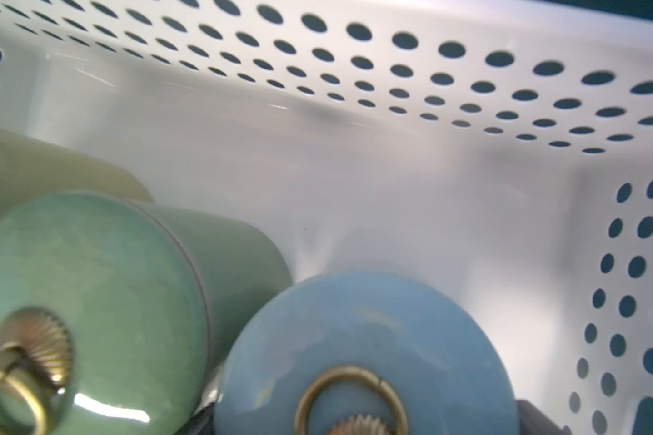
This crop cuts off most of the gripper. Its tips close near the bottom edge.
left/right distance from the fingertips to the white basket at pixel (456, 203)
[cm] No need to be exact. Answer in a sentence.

Laterally, the white basket at pixel (456, 203) lies away from the gripper tips by 5 centimetres to the right.

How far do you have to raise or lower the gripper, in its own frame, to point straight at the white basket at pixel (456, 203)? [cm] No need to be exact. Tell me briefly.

Move the gripper 4 centimetres up.

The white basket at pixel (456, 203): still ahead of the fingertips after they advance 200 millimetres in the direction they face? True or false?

false

